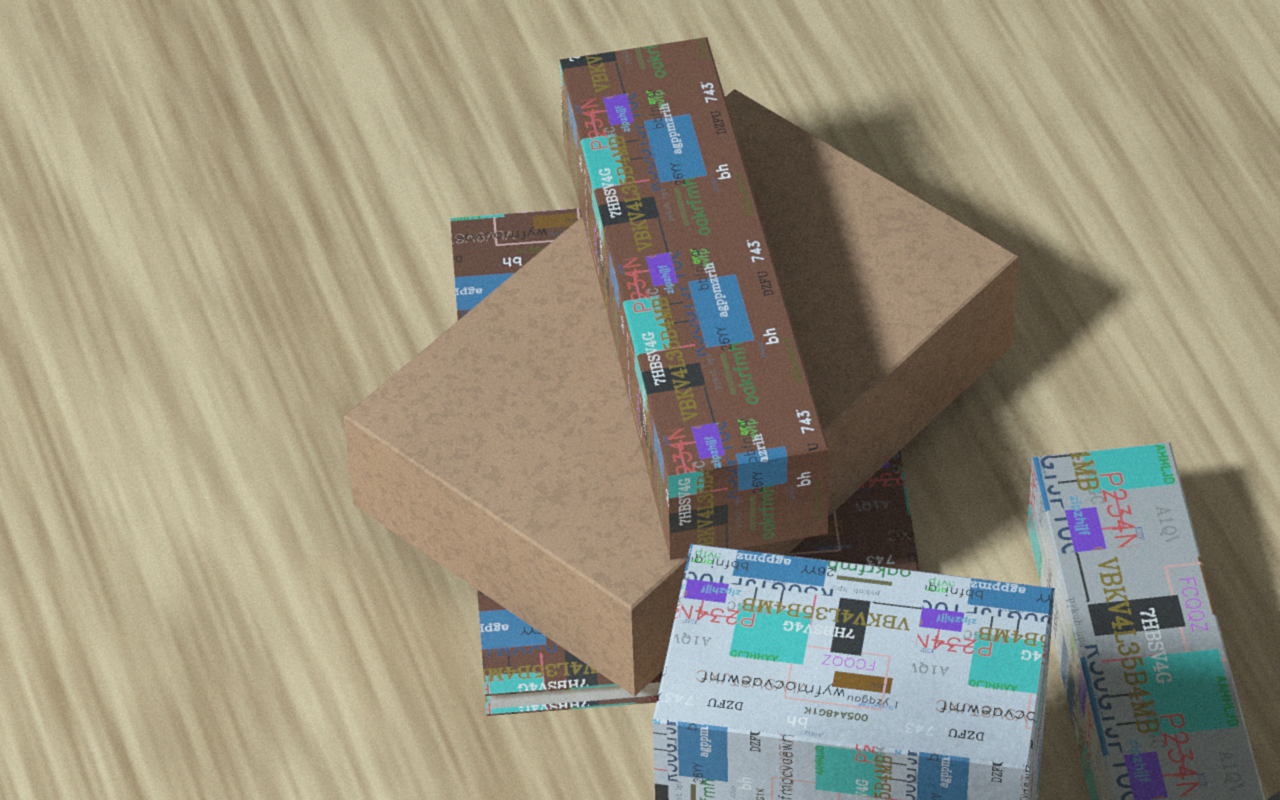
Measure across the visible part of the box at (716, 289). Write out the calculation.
Actual size: about 5.7 cm
Endpoints: (608, 318), (777, 274)
Size in the image = sqrt((777 - 608)^2 + (318 - 274)^2) = 175 px
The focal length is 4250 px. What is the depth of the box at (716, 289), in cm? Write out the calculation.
Depth = focal length * actual size / size in the image = 4250 * 5.7 / 175 = 138.4 cm
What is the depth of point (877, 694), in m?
1.110
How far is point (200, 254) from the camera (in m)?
1.442
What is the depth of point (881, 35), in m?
1.504
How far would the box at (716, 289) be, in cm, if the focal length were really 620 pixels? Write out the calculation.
Depth = focal length * actual size / size in the image = 620 * 5.7 / 175 = 20.2 cm
